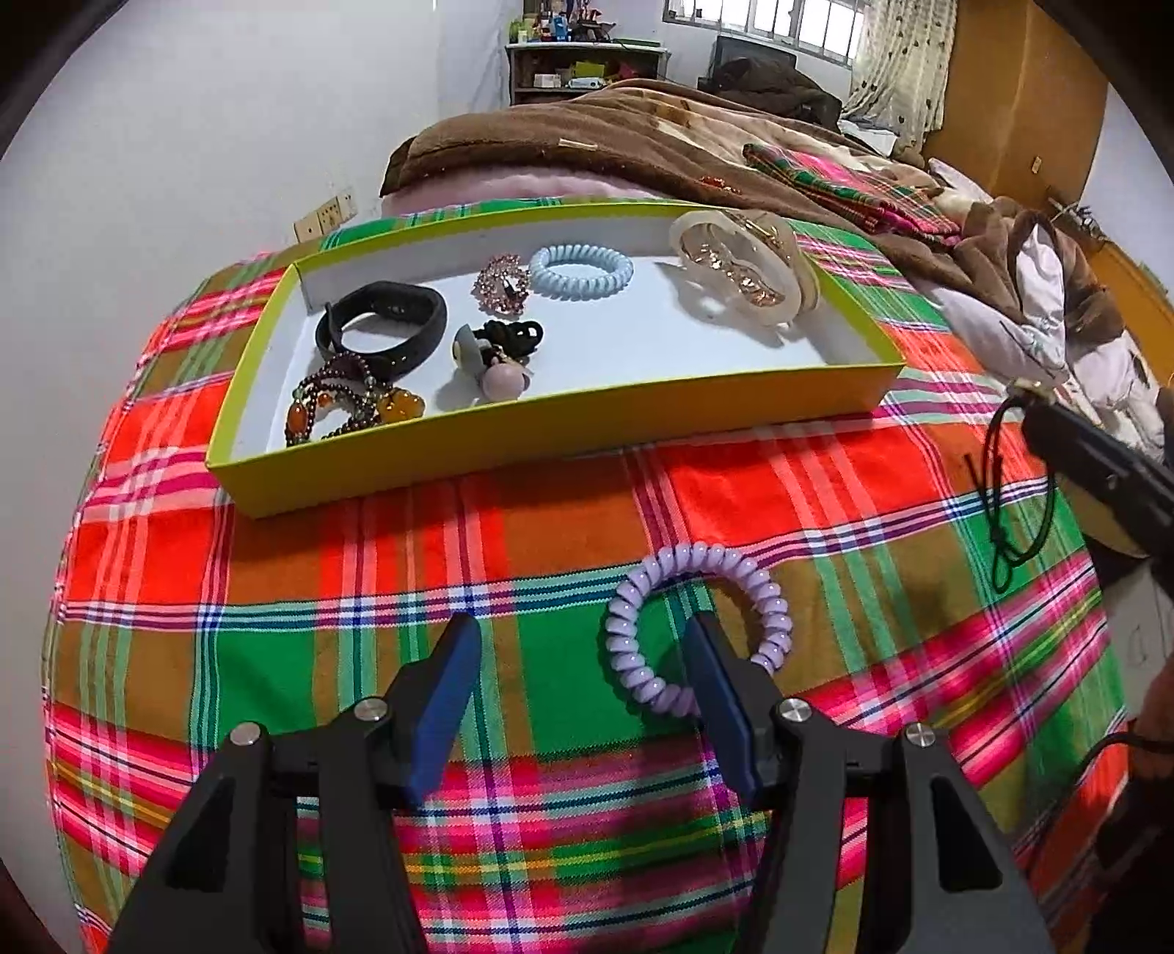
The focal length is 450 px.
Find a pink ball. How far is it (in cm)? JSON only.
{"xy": [503, 382], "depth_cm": 16.0}
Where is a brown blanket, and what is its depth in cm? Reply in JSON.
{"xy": [674, 140], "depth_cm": 46.6}
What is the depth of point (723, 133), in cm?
60.3
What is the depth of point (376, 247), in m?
0.199
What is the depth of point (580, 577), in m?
0.136
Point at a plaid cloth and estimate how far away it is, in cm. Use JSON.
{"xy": [580, 823], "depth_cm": 9.8}
